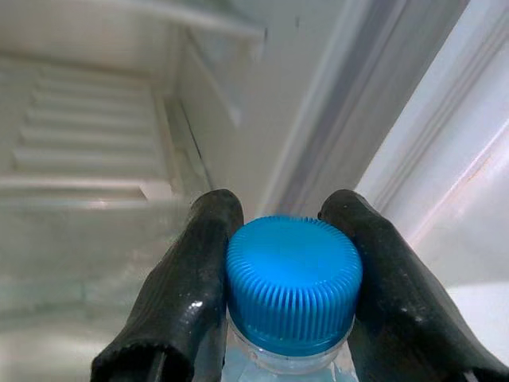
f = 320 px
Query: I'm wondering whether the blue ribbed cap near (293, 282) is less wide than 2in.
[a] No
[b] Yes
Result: b
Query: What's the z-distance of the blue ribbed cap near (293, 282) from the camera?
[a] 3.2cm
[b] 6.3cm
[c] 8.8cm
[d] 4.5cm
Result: b
